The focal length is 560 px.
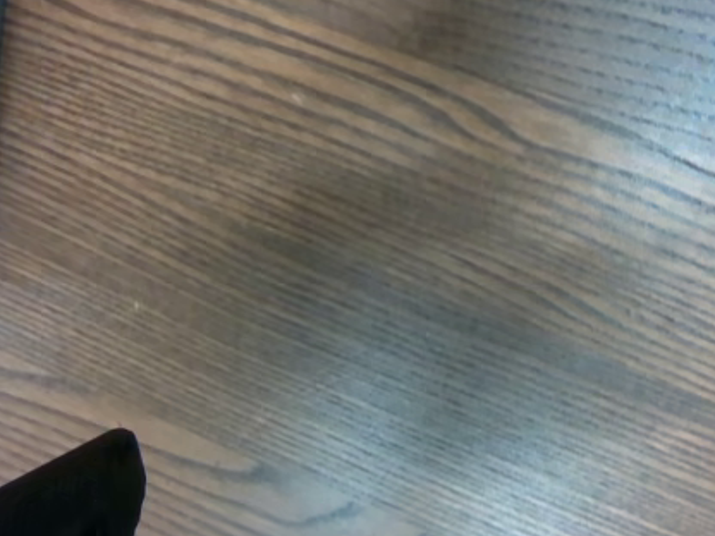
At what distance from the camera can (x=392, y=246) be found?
189 mm

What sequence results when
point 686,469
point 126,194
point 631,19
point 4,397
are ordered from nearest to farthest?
point 631,19
point 686,469
point 126,194
point 4,397

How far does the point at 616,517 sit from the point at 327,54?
0.19m

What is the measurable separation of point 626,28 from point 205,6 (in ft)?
0.44

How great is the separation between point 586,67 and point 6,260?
0.23 metres

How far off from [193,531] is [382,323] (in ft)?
0.42

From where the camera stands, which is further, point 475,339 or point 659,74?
point 475,339

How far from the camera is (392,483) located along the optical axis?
21.1 centimetres

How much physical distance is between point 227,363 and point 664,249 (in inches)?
6.27

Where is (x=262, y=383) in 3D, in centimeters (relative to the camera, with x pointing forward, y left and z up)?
(21.6, 3.5, -4.4)

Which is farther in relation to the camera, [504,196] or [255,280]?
[255,280]

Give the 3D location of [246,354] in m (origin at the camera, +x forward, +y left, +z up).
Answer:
(0.215, 0.040, -0.032)

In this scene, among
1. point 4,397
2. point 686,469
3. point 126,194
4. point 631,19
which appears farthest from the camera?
point 4,397

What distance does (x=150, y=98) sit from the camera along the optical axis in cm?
20.2

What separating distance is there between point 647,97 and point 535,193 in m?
0.04

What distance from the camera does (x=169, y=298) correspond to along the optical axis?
0.22 metres

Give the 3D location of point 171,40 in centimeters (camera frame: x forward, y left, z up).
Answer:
(19.5, 6.2, 7.6)

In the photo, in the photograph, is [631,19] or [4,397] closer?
[631,19]

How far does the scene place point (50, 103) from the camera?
21.3 centimetres

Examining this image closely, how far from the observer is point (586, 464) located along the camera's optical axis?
187mm

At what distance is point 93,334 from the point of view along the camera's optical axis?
0.763ft

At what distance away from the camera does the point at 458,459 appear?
7.90 inches

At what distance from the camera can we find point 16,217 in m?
0.23
